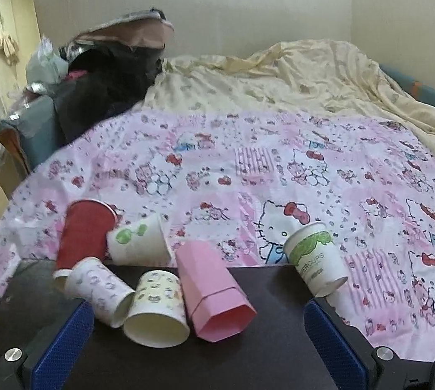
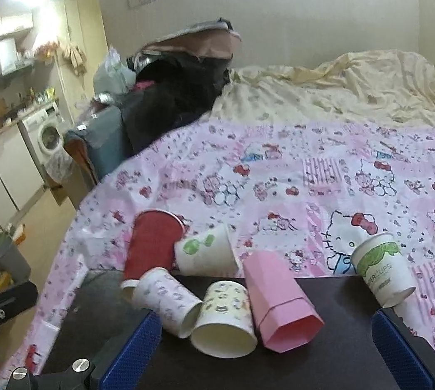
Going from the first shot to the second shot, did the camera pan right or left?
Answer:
Left.
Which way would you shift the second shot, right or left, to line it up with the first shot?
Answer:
Left.
